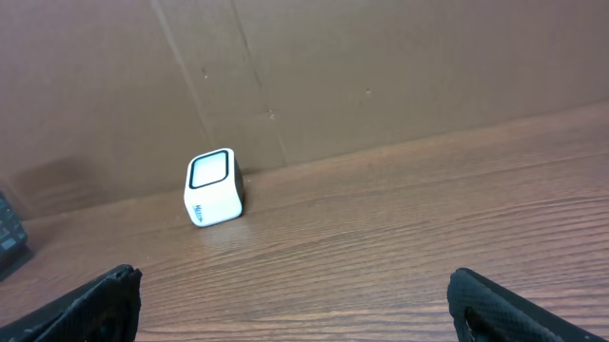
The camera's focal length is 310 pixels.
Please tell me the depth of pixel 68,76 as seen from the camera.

about 63.5 cm

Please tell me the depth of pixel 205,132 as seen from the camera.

about 65.4 cm

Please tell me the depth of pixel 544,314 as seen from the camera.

about 6.5 cm

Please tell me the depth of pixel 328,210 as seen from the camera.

about 46.7 cm

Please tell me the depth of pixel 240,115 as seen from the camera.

about 62.7 cm

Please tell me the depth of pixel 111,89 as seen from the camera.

about 63.6 cm

